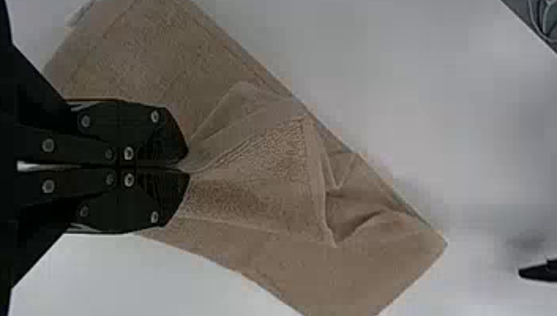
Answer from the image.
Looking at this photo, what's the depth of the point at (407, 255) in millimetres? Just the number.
401

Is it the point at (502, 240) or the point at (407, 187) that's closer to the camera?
point at (407, 187)

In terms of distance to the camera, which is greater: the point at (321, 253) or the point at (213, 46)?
point at (321, 253)

